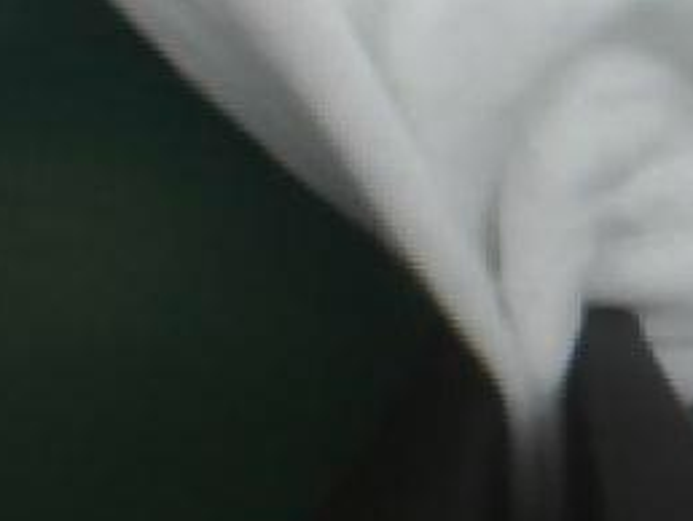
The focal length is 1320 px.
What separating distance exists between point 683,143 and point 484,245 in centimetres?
1.8

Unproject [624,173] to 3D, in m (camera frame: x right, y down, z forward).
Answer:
(0.022, -0.007, 0.106)

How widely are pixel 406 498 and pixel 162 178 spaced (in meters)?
0.04

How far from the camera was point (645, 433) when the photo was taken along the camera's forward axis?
3.67 inches

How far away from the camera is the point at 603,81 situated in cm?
10.2

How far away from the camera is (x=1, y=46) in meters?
0.11

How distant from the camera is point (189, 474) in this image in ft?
0.42

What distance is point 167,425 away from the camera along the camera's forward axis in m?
0.12

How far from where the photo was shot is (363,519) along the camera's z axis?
0.09m

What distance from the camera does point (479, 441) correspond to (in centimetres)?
9.4

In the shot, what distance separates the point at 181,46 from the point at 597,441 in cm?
4.2

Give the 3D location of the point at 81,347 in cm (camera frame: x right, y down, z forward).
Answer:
(-2.2, 0.7, 12.1)

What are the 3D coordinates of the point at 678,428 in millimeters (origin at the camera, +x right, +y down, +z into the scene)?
(23, 12, 94)

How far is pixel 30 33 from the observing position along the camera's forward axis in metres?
0.11

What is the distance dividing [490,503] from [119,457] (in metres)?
0.05

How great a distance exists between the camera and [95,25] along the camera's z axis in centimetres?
10.5

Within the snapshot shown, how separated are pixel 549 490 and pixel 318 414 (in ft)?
0.08
